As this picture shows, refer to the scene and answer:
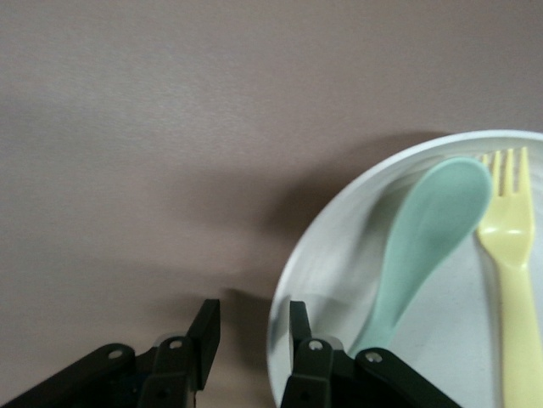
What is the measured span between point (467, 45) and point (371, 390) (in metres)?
0.16

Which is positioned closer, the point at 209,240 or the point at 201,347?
the point at 201,347

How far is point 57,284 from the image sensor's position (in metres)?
0.17

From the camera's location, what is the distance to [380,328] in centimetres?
16.0

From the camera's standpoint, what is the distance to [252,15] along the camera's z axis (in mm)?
155

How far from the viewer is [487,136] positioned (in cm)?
13.6

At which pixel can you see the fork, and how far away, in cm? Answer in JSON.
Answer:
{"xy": [512, 255], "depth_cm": 16.2}

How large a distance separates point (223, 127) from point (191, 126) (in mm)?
16

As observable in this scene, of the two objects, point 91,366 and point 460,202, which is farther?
point 460,202

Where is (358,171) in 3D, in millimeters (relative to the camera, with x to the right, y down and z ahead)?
(43, -18, 166)

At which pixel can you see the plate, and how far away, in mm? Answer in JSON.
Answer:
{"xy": [339, 255], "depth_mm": 165}

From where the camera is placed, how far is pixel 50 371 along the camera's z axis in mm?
176

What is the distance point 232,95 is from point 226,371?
0.14m

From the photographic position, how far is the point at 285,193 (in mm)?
167

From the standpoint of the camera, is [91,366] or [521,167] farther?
[521,167]

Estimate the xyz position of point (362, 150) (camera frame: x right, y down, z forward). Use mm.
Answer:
(44, -29, 165)

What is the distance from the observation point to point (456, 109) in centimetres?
16.3

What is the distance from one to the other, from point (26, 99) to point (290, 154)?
130 millimetres

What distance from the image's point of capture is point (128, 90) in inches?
6.22
